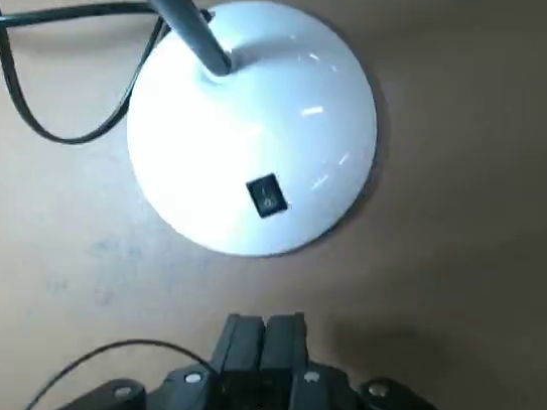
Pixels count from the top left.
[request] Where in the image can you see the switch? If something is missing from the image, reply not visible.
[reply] (x=266, y=195)
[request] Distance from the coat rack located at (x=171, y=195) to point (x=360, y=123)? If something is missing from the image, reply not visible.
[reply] not visible
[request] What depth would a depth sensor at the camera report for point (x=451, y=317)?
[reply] Looking through the camera, point (x=451, y=317) is about 218 millimetres away.
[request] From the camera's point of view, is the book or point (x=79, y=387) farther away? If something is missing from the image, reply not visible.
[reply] not visible
